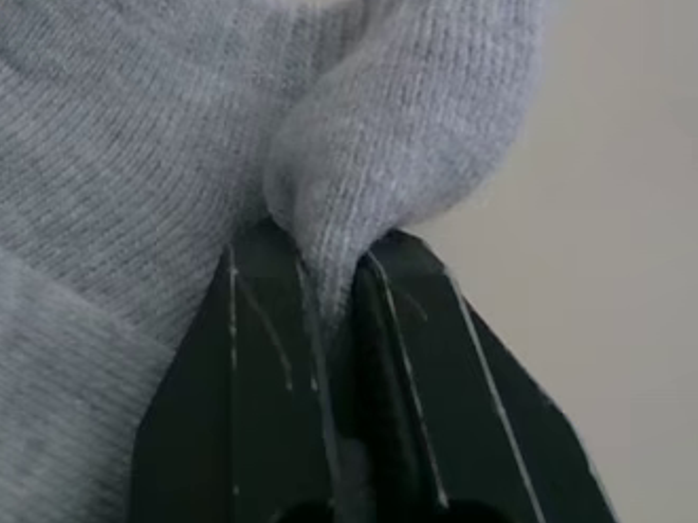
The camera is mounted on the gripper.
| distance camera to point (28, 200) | 88 mm |
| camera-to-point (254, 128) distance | 100 mm |
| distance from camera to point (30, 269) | 82 mm |
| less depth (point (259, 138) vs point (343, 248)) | point (343, 248) |
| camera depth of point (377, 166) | 83 mm |
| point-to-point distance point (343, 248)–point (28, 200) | 37 mm |
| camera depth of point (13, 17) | 92 mm |
